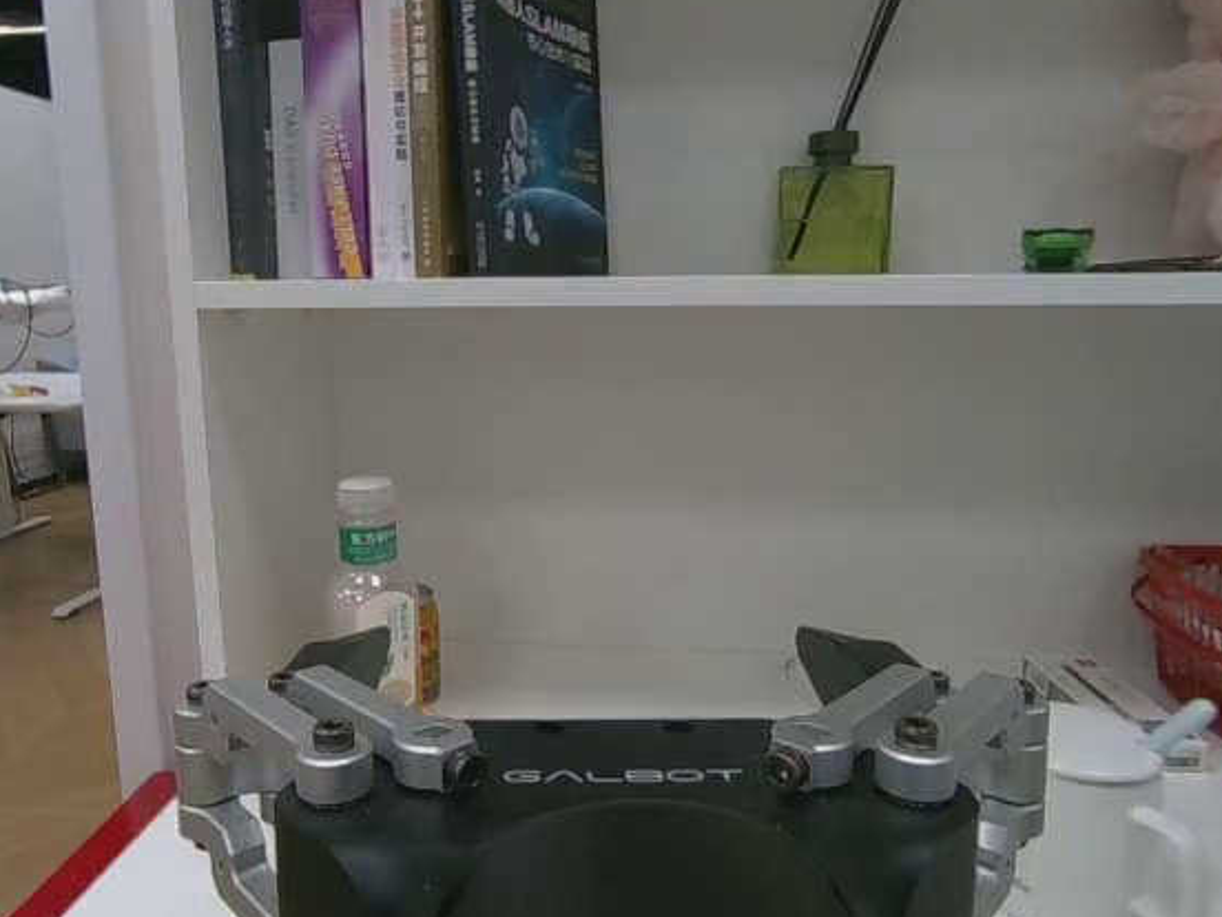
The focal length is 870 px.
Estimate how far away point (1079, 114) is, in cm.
70.6
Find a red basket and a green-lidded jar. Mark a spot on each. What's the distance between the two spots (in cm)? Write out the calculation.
Red basket: pixel (1194, 592), depth ~ 64.6 cm
Green-lidded jar: pixel (835, 200), depth ~ 70.3 cm
Difference in the image plane ~ 39.7 cm
Depth difference = 70.3 - 64.6 = 5.7 cm
Total distance = sqrt(difference in the image plane**2 + depth difference**2) = sqrt(39.7**2 + 5.7**2) = 40.1 cm
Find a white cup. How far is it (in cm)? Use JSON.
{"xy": [1114, 873], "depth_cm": 43.8}
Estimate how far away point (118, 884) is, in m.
0.500
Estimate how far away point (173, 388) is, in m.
0.723
